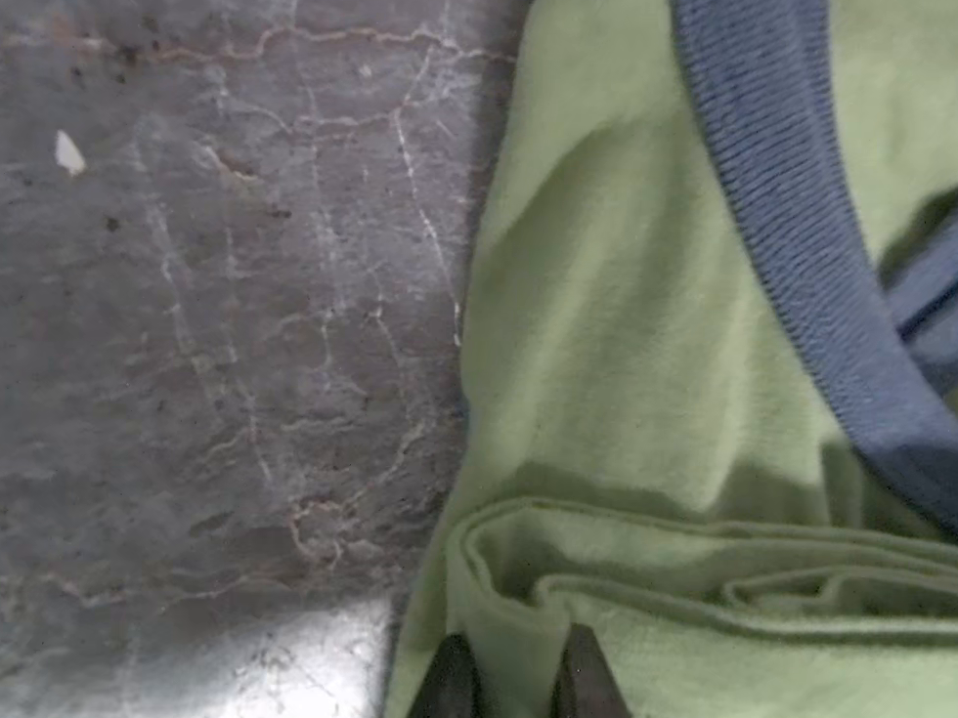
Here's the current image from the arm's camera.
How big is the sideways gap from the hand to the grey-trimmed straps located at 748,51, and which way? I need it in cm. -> right by 3.9 cm
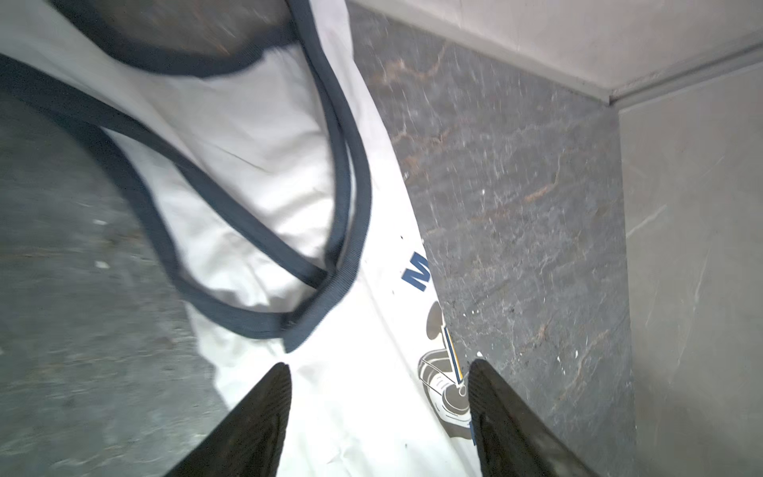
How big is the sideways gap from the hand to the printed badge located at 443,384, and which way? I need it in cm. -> right by 6.8 cm
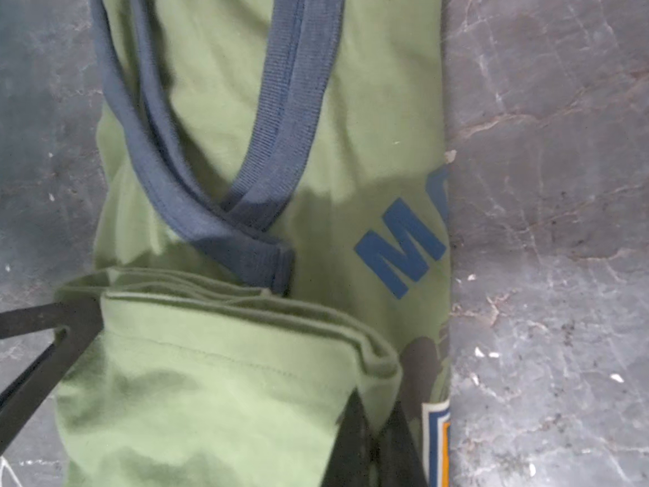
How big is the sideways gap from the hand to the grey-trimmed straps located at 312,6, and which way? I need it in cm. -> left by 2.7 cm
